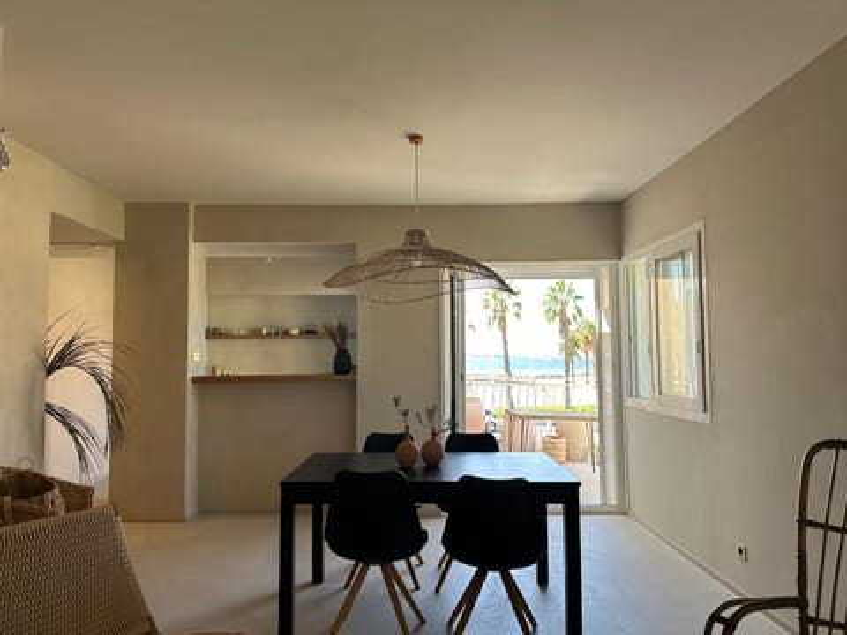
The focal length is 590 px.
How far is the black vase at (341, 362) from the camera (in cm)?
498.8
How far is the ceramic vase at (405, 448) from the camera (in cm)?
310.0
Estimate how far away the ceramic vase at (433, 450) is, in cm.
313.5
